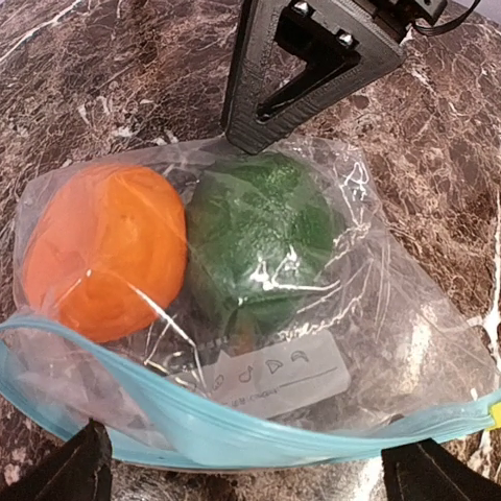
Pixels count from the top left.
(1) Which gripper side, left or right, should face the orange near (x=108, y=240) for a sideways push, as the camera sees it?
Solution: Left.
(2) To retreat from the orange near (x=108, y=240), should a gripper at the image's centre head right or left in the picture?
Solution: Right.
